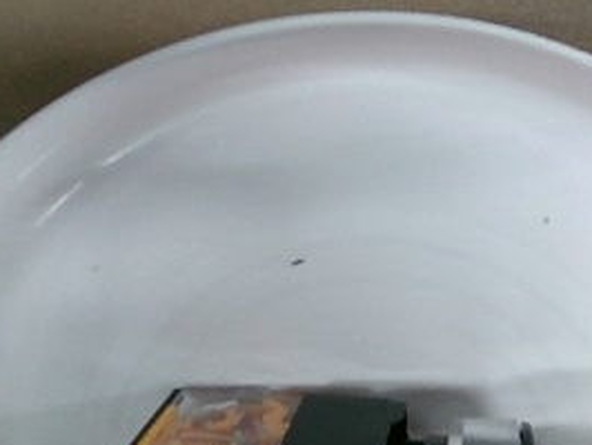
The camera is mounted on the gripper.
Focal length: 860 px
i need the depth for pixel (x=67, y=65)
15.5 cm

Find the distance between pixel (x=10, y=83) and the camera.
15.6 cm

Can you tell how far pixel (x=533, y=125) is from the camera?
14.3 cm

